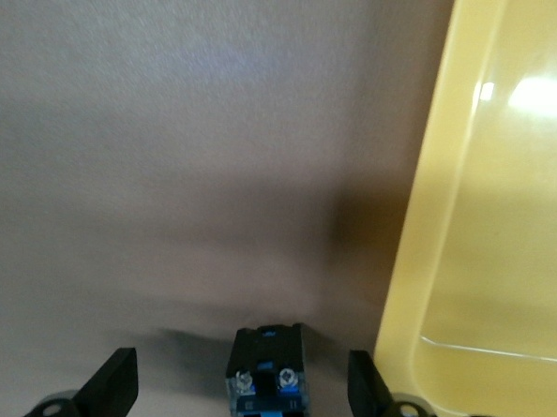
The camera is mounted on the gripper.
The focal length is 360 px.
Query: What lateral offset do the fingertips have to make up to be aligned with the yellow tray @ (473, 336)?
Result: Around 101mm right.
